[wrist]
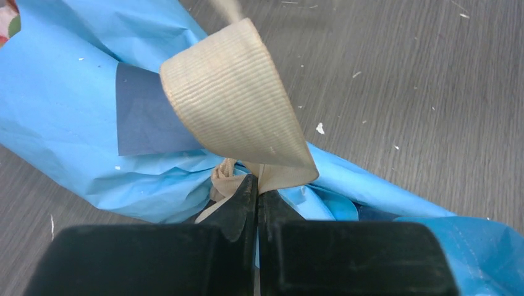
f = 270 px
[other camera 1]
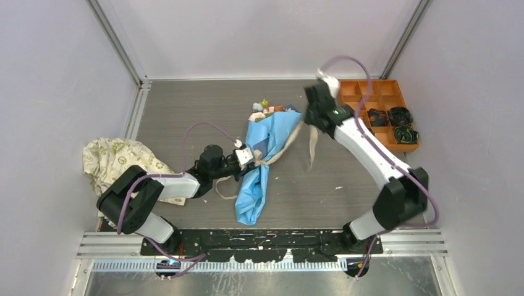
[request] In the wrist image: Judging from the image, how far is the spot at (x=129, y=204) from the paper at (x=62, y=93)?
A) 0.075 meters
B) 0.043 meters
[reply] A
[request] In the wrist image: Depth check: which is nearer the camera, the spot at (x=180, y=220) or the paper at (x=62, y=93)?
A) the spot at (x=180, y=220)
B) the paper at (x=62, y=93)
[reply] B
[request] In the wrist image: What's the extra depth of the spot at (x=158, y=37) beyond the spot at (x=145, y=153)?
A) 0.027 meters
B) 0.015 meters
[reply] A
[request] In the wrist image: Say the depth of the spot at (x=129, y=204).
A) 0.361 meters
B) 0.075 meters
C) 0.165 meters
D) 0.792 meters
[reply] C
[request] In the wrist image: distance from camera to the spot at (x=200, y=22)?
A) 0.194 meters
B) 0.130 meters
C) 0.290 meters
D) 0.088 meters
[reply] C
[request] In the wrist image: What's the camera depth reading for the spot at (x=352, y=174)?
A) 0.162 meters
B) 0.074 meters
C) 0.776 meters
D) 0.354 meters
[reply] A
